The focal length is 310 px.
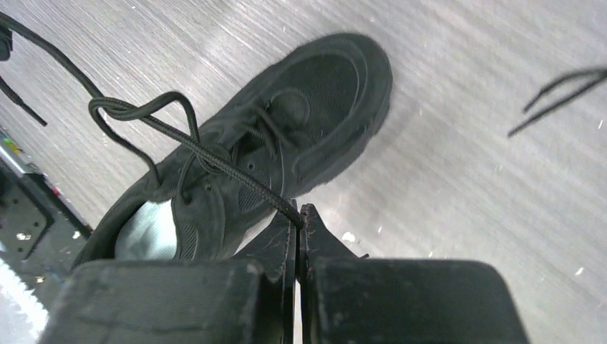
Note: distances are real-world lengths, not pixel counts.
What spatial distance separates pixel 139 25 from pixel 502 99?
0.346 metres

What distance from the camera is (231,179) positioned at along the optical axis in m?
0.202

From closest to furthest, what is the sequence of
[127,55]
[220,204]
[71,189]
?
[220,204] < [127,55] < [71,189]

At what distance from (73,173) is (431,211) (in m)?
0.378

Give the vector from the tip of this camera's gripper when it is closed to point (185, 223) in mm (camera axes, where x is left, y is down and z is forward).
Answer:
(74, 16, 51)

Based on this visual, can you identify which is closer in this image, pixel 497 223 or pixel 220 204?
pixel 220 204

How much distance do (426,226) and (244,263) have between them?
0.244 meters

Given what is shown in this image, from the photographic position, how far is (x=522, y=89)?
0.763 ft

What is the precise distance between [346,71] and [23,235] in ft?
1.330

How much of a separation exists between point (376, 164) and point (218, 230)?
0.452 feet

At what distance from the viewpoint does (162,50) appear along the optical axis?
12.23 inches

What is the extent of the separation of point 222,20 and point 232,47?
2.8 centimetres

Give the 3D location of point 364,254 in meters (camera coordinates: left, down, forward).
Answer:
(-0.051, 0.070, 0.266)

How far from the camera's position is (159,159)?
0.316m

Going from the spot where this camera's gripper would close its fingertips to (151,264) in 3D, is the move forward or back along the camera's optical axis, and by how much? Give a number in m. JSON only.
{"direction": "back", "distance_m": 0.115}

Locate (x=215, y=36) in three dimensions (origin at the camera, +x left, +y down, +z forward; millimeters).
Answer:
(86, -130, 295)

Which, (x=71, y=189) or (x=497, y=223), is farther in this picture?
(x=71, y=189)

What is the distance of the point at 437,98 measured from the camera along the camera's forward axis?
0.248 metres

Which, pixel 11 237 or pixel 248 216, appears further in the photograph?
pixel 11 237

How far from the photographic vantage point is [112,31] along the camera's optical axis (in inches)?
12.82

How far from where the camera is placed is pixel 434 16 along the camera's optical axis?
9.69 inches

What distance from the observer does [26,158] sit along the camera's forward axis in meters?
0.363

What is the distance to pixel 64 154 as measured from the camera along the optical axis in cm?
34.9

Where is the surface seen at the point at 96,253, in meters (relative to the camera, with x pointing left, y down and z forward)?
(0.149, 0.057, 0.219)

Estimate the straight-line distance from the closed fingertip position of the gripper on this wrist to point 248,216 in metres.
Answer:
0.079

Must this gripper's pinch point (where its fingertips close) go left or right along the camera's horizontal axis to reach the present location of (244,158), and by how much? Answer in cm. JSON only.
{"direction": "left", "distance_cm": 3.7}

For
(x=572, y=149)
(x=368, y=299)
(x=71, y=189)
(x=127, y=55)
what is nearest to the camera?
(x=368, y=299)
